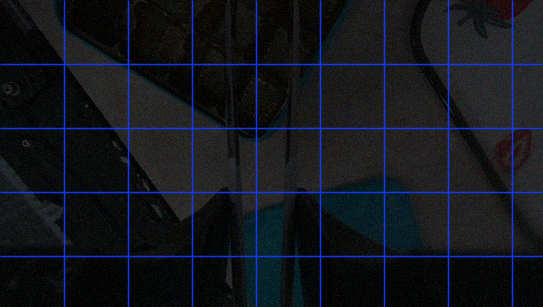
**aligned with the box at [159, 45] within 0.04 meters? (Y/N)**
N.

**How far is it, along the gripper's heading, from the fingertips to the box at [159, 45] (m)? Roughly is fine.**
0.14

